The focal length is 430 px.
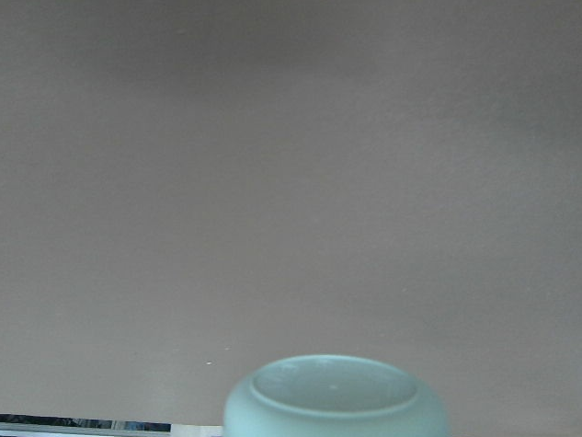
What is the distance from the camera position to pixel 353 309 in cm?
27.9

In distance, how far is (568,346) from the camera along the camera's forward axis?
12.81 inches

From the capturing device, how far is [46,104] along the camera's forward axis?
149 mm

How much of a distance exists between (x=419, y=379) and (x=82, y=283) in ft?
0.987

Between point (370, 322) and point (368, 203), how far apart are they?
132 millimetres

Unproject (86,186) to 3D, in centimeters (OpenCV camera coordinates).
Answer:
(-8.8, -1.4, 18.4)

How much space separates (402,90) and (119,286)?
201mm

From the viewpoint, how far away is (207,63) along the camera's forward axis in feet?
0.443

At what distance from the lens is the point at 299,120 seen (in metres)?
0.153

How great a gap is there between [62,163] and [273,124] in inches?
3.50

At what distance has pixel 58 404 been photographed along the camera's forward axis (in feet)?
1.619

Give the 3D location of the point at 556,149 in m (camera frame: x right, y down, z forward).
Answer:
(0.101, -0.026, 0.163)

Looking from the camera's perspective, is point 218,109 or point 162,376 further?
point 162,376

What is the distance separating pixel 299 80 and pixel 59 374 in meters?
0.393

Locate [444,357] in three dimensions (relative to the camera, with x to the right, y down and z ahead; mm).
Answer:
(125, 113, 348)

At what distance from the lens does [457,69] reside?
0.135 metres

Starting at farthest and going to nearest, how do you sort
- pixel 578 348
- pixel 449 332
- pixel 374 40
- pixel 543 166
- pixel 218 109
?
pixel 578 348 → pixel 449 332 → pixel 543 166 → pixel 218 109 → pixel 374 40

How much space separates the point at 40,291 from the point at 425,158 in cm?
24.0

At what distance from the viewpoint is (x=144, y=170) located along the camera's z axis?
0.576 ft

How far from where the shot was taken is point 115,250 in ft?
0.740

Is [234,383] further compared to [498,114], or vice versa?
[234,383]

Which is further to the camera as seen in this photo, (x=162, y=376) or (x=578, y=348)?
(x=162, y=376)

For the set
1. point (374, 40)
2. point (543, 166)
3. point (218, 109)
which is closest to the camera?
point (374, 40)
